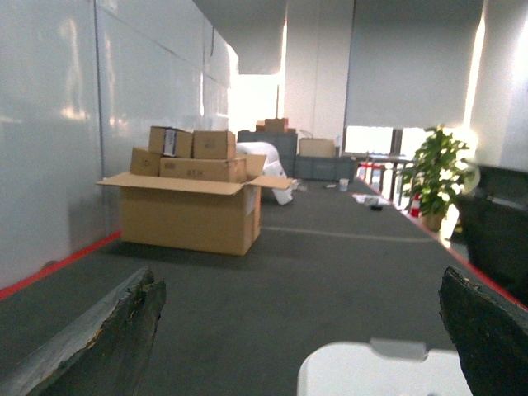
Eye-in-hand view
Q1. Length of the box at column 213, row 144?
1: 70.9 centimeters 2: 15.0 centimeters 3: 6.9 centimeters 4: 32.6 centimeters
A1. 2

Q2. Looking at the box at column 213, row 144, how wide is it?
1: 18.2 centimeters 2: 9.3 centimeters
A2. 2

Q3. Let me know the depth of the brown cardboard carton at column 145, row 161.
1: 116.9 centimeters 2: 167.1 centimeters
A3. 1

